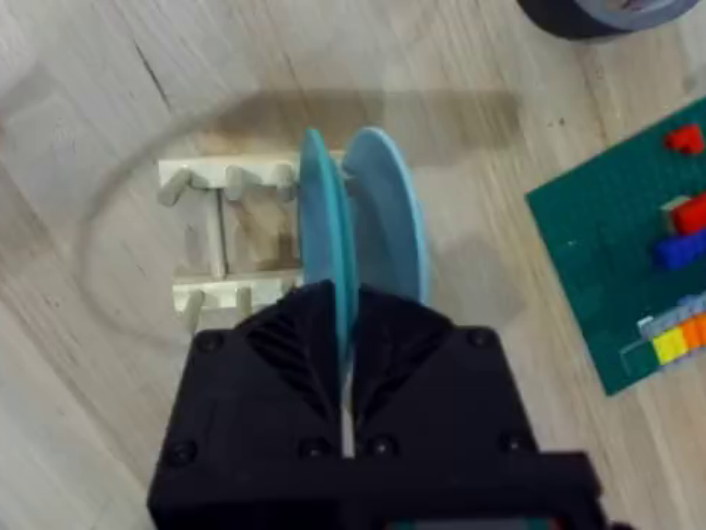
The small wooden dish rack at column 216, row 243 lies at roughly 0.295 meters from the camera.
By my estimate, the paler blue plate at column 390, row 221 is 0.226 meters from the camera.
The actual distance between the small wooden dish rack at column 216, row 243 and the paler blue plate at column 390, row 221 is close to 0.114 meters.
